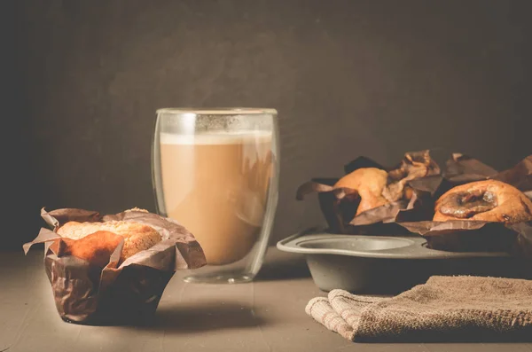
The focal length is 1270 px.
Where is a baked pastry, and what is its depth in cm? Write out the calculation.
Location: (119, 228)
Opposite edges: (60, 227), (160, 239)
Apparent span = sqrt((160 - 60)**2 + (239 - 227)**2) = 101 px
Real span ~ 6.2 cm
Distance from the camera = focal length * real span / apparent span = 1270 * 6.2 / 101 = 78.0 cm
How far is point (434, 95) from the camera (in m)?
1.081
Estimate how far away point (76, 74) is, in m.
1.056
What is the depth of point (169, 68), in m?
1.060
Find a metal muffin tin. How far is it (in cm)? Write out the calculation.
Location: (388, 261)
Opposite edges: (278, 248), (527, 269)
Apparent span = sqrt((527 - 278)**2 + (269 - 248)**2) = 250 px
Real span ~ 16.5 cm
Distance from the camera = focal length * real span / apparent span = 1270 * 16.5 / 250 = 83.8 cm
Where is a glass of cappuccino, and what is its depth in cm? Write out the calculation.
Location: (219, 184)
Opposite edges: (205, 110), (237, 282)
Apparent span = sqrt((237 - 205)**2 + (282 - 110)**2) = 175 px
Real span ~ 12.5 cm
Distance from the camera = focal length * real span / apparent span = 1270 * 12.5 / 175 = 90.7 cm
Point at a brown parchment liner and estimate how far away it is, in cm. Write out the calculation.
Location: (115, 281)
Opposite edges: (50, 279), (204, 258)
Apparent span = sqrt((204 - 50)**2 + (279 - 258)**2) = 155 px
Real span ~ 9.4 cm
Distance from the camera = focal length * real span / apparent span = 1270 * 9.4 / 155 = 77.0 cm
